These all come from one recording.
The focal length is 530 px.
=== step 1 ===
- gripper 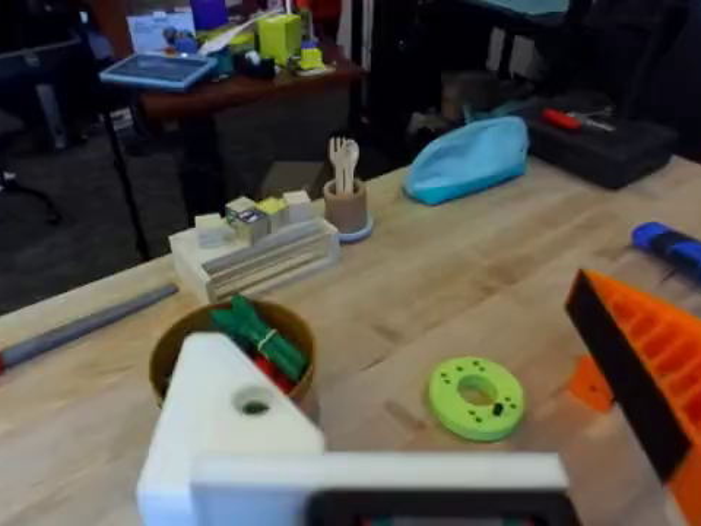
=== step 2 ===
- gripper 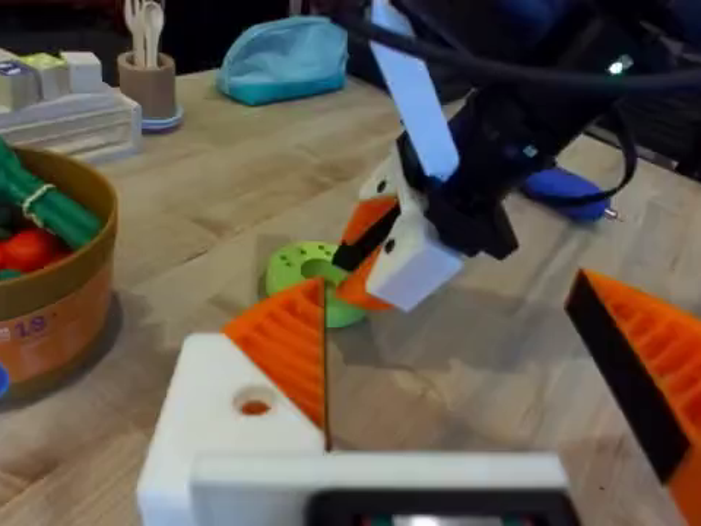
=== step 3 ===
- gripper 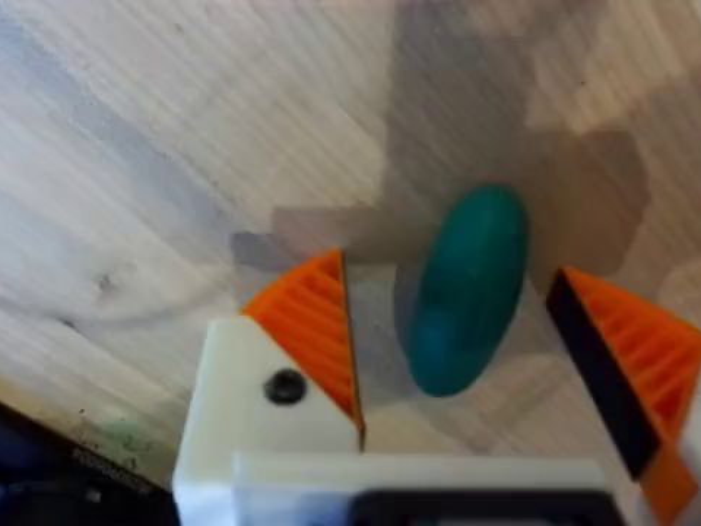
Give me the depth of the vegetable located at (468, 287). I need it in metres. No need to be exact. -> 0.17
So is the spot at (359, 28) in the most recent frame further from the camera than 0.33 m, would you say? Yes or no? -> no
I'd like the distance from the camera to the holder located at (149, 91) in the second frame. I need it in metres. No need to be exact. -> 0.55
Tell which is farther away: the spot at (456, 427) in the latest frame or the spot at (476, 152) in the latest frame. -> spot at (456, 427) in the latest frame
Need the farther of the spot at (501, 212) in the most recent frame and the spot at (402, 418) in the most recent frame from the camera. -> spot at (402, 418) in the most recent frame
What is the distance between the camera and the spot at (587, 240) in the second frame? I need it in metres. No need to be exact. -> 0.62
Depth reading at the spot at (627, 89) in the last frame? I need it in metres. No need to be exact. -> 0.17
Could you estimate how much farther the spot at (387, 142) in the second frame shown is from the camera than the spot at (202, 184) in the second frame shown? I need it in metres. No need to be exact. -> 0.19
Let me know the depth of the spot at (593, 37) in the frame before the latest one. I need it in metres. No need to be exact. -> 0.24
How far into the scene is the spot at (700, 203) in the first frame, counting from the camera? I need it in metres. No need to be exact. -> 0.83
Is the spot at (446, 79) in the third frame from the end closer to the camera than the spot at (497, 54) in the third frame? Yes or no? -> no
